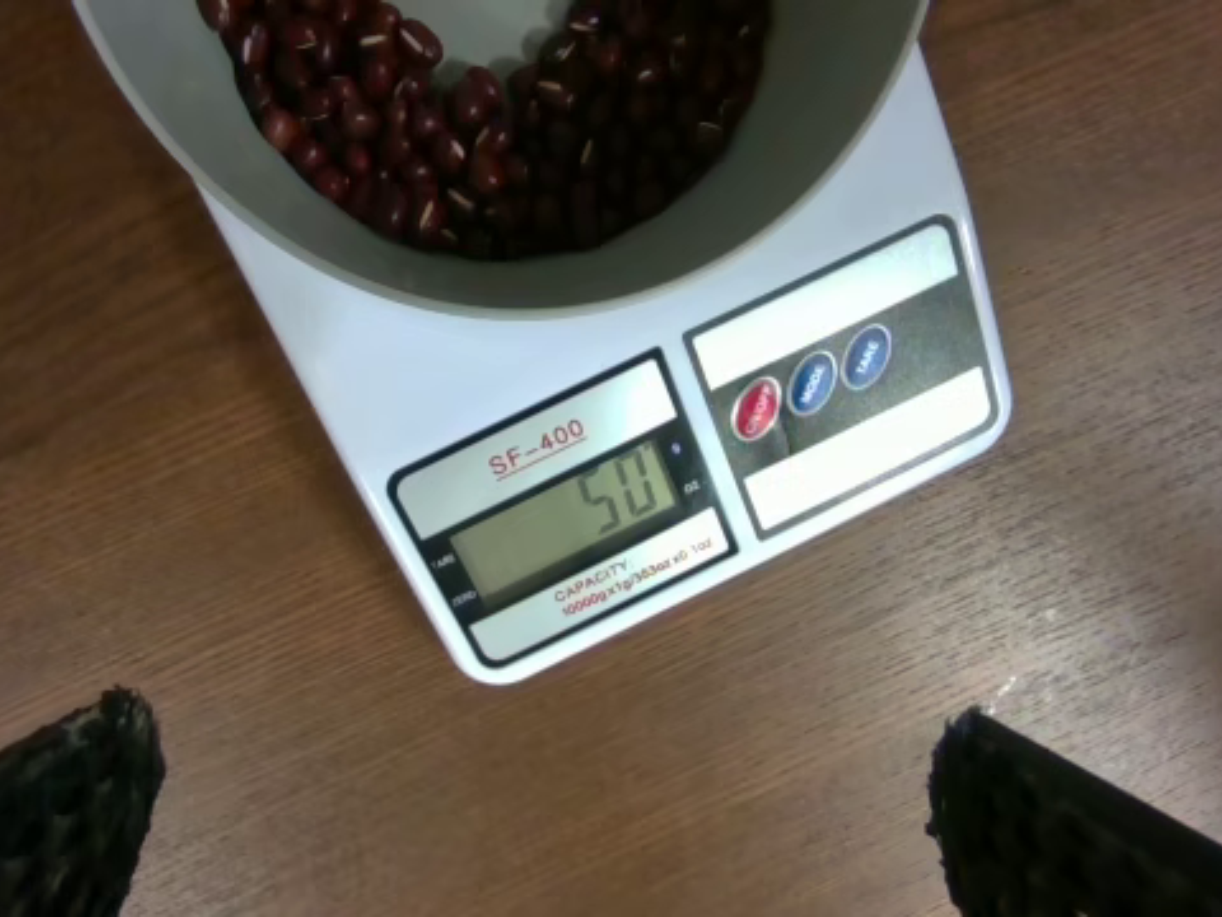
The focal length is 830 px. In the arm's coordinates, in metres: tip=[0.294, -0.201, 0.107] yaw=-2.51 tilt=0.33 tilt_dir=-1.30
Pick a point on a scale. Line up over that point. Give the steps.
Scale: pixel (596, 457)
Where the gripper would land: (507, 544)
Error right in the image ≈ 0.020 m
Error up in the image ≈ 0.021 m
Image right, in the arm's axes = (cos(yaw), sin(yaw)) = (cos(-2.51), sin(-2.51)) = (-0.807, -0.590)
Image up, in the arm's axes = (-sin(yaw), cos(yaw)) = (0.590, -0.807)
Move = error right · image right + error up · image up = 0.020 · (-0.807, -0.590) + 0.021 · (0.590, -0.807) = (-0.004, -0.029) m
Goal = tip + move = (0.294, -0.201) + (-0.004, -0.029) = (0.290, -0.230) m
Length of the move = √((-0.004)² + (-0.029)²) = 0.029 m
Lined up before moving (within 0.02 m)? 0.029 ≥ 0.02, so no
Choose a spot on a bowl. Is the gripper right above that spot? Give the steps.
Bowl: pixel (851, 67)
Where the gripper would land: (507, 544)
Error right in the image ≈ 0.054 m
Error up in the image ≈ 0.093 m
Image right, in the arm's axes = (cos(yaw), sin(yaw)) = (cos(-2.51), sin(-2.51)) = (-0.807, -0.590)
Image up, in the arm's axes = (-sin(yaw), cos(yaw)) = (0.590, -0.807)
Move = error right · image right + error up · image up = 0.054 · (-0.807, -0.590) + 0.093 · (0.590, -0.807) = (0.011, -0.107) m
Goal = tip + move = (0.294, -0.201) + (0.011, -0.107) = (0.305, -0.308) m
Length of the move = √(0.011² + (-0.107)²) = 0.108 m
Lined up (within 0.02 m)? 0.108 ≥ 0.02, so no
